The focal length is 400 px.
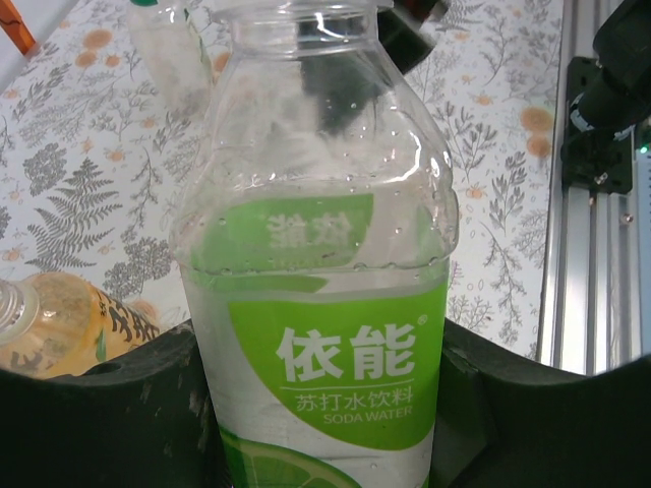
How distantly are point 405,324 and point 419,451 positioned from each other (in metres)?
0.036

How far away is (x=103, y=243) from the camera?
1.413ft

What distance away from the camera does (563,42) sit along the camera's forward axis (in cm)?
53.4

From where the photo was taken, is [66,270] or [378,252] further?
[66,270]

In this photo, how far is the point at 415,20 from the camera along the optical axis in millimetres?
208

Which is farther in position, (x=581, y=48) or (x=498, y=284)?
(x=581, y=48)

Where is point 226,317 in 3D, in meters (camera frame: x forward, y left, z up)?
(0.072, 0.017, -0.013)

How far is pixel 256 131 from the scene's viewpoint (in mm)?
70

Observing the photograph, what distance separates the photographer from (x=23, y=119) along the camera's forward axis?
1.668 feet

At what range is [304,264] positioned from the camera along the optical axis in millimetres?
66

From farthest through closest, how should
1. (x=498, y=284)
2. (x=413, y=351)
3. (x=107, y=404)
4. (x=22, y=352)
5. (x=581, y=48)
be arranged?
(x=581, y=48) → (x=498, y=284) → (x=22, y=352) → (x=413, y=351) → (x=107, y=404)

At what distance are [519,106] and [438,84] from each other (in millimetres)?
102

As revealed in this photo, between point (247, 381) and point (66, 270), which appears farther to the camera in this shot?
point (66, 270)

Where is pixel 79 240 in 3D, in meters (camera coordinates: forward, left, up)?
(0.433, 0.265, 0.005)

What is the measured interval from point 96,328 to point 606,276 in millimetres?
451

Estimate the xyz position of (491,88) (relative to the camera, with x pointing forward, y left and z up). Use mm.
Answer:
(504, -217, 199)

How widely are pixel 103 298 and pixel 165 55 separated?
291mm

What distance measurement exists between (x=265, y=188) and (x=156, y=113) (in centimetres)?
50.9

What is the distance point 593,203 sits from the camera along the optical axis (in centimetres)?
43.3

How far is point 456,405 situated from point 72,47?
693mm

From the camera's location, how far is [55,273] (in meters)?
0.231

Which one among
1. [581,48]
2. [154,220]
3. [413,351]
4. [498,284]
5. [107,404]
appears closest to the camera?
[107,404]

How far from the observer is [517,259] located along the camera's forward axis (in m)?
0.408
